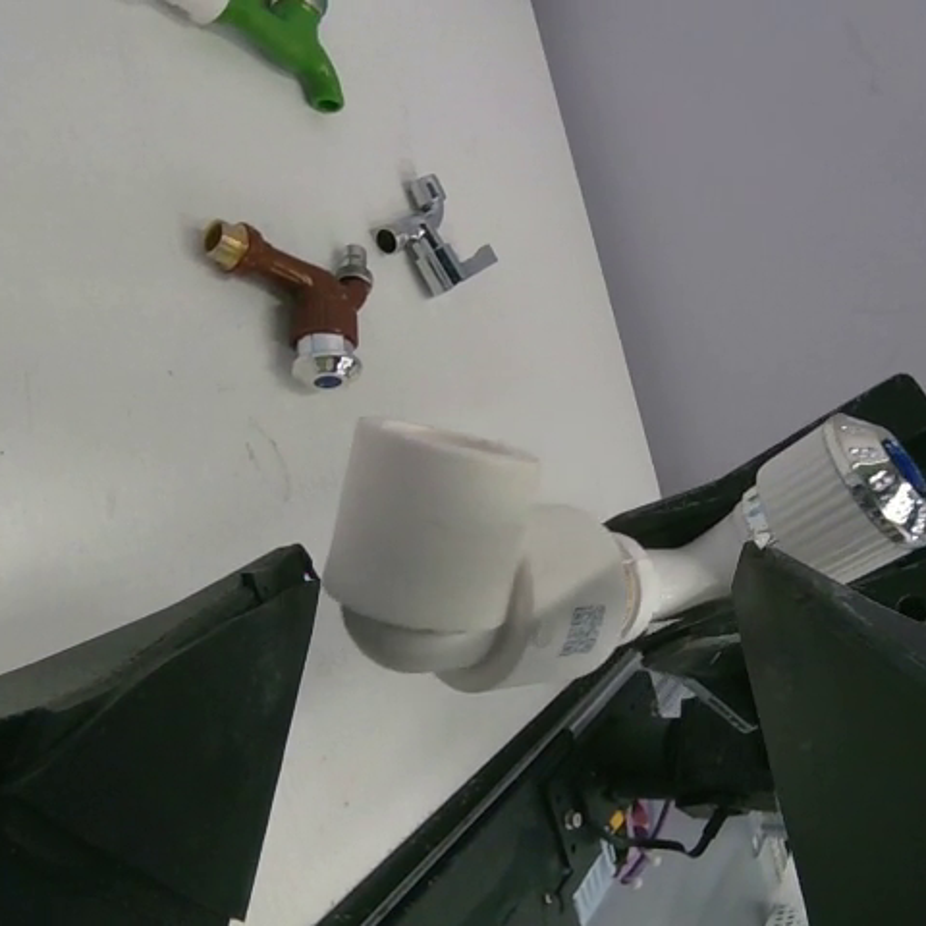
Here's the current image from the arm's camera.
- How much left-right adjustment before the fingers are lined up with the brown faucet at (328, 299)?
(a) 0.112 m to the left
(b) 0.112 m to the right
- (a)
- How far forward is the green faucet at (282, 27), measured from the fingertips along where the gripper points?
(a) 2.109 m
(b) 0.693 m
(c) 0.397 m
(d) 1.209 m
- (c)
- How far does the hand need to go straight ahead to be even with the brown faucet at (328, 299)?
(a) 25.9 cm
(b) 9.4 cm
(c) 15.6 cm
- (a)
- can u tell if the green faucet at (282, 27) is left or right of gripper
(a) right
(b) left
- (b)
